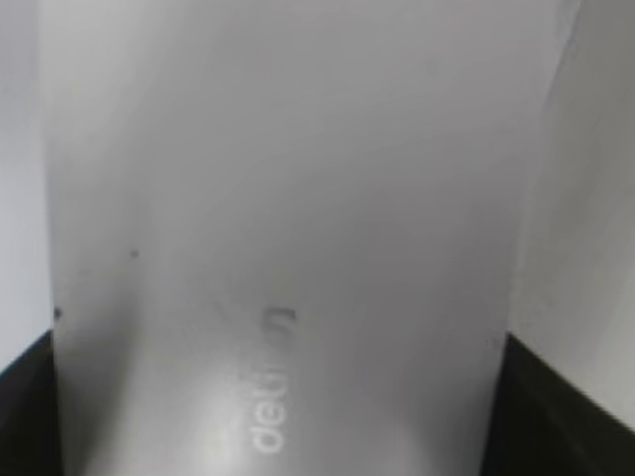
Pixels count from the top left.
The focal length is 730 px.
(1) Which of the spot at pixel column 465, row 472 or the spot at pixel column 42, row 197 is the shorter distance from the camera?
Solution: The nearer one is the spot at pixel column 465, row 472.
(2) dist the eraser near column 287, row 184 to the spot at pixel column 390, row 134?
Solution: Roughly 0.014 m in a straight line.
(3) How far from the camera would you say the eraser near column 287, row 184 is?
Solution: Its depth is about 0.090 m.
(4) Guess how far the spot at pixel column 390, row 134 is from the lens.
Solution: 0.090 m from the camera.
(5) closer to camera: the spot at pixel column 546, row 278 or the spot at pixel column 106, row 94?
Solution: The spot at pixel column 106, row 94 is closer to the camera.
